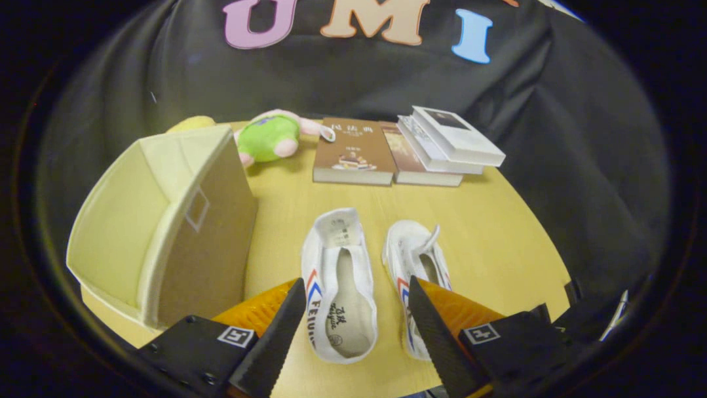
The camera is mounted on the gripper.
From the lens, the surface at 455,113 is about 0.756 meters away.
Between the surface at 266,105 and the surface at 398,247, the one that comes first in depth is the surface at 398,247.
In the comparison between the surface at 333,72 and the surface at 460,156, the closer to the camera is the surface at 460,156.
